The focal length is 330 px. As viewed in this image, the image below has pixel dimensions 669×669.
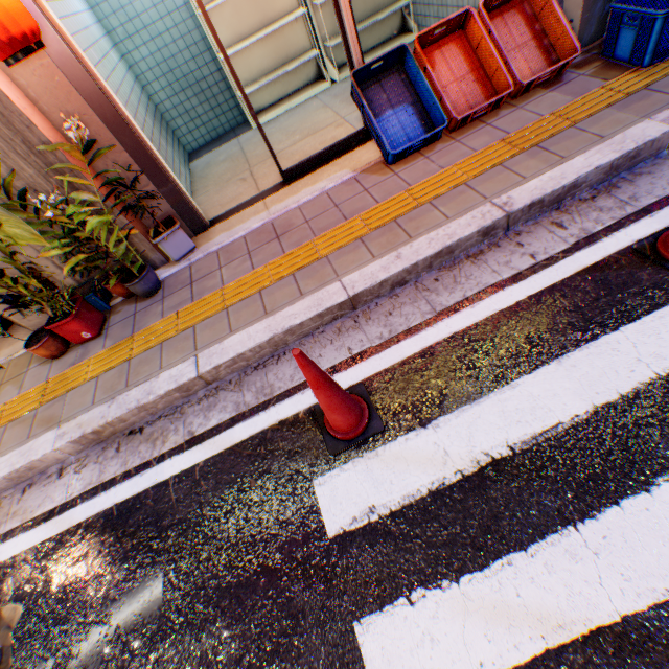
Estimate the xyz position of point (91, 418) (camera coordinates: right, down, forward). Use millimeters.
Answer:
(-2066, 715, 2844)

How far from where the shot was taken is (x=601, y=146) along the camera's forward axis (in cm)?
266

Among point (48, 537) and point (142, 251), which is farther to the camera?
point (142, 251)

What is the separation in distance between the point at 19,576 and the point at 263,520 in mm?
1987

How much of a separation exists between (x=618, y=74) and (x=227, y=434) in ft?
15.6

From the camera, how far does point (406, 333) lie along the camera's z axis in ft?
8.26

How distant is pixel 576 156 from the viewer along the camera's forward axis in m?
2.69

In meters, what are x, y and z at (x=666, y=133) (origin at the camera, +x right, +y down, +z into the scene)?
(2.51, -1.52, 2.53)

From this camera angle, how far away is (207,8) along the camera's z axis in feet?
15.0

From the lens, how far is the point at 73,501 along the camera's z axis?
2.67 metres

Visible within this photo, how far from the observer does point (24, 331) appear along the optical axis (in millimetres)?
4234

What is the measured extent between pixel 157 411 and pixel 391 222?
263cm

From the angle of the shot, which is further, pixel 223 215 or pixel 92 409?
pixel 223 215

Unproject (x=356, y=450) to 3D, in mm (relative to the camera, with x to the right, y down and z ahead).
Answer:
(143, 736, 2133)

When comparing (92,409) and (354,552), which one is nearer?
(354,552)

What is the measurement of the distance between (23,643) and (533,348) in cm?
376

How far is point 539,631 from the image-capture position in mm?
1417

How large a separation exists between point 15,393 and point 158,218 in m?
2.36

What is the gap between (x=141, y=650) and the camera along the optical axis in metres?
1.89

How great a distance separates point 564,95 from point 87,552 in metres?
5.60

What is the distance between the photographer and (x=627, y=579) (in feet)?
4.65

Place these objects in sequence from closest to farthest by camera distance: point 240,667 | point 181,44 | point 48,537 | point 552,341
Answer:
point 240,667
point 552,341
point 48,537
point 181,44

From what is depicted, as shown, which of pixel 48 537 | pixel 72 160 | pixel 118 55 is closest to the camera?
pixel 48 537
